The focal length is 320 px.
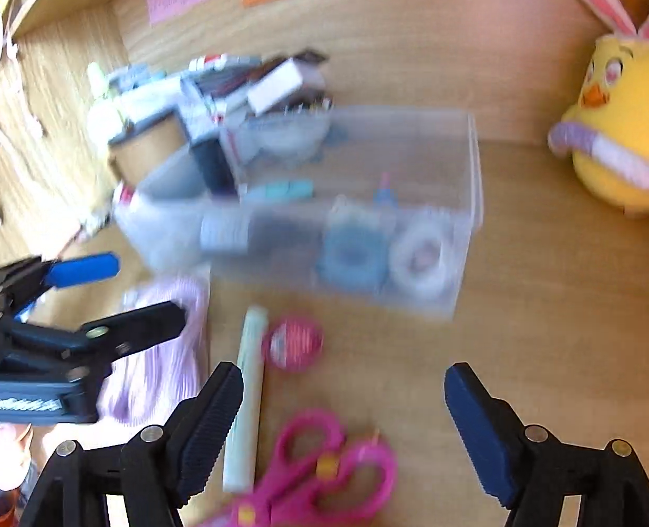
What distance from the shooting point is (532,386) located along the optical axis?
136 mm

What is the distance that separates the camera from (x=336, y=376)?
170 mm

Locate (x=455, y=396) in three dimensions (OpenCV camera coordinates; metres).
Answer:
(0.042, 0.042, 0.092)

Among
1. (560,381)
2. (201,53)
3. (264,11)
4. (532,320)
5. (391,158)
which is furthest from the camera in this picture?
(201,53)

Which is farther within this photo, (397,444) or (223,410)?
(397,444)

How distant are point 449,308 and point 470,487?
10.2 centimetres

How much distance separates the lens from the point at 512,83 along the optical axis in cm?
29.1

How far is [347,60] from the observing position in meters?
0.349

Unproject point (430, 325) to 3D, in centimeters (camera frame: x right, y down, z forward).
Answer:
(6.2, 3.6, 18.1)

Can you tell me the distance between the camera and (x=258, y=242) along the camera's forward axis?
0.193 metres

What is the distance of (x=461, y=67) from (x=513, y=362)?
32.8cm

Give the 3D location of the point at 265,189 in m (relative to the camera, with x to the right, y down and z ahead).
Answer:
(-0.056, -0.070, 0.300)

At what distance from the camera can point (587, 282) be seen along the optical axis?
17.3 cm

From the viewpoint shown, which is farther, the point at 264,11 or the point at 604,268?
the point at 264,11

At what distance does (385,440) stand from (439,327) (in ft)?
0.242

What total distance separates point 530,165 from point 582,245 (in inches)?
5.32

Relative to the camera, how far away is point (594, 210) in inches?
8.74

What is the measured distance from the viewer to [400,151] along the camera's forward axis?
0.922ft

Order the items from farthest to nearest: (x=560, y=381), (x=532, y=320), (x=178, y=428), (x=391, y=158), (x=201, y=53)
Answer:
(x=201, y=53)
(x=391, y=158)
(x=532, y=320)
(x=560, y=381)
(x=178, y=428)

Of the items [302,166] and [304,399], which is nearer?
[304,399]

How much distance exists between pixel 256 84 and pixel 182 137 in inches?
4.15

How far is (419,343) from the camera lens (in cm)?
17.4

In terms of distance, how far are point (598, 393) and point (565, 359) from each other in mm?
30
